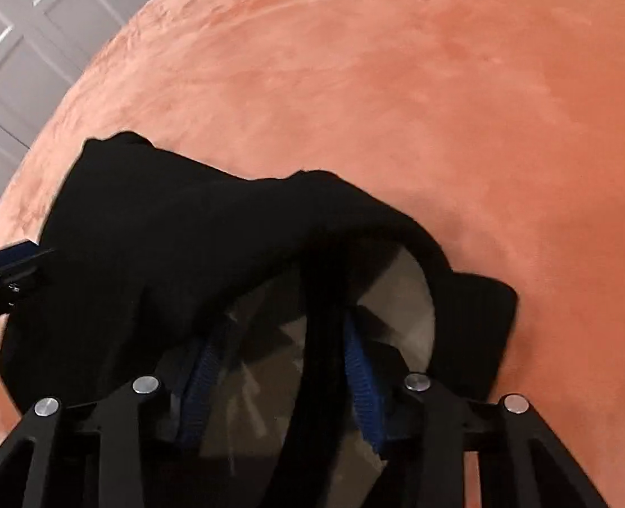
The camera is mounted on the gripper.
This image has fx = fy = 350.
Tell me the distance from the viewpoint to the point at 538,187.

14.3 centimetres

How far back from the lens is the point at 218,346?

9.7 centimetres

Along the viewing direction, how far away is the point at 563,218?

13.2 centimetres

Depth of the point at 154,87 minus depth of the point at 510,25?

17.8 centimetres

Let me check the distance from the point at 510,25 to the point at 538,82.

7.4 centimetres

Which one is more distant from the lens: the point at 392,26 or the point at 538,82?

the point at 392,26

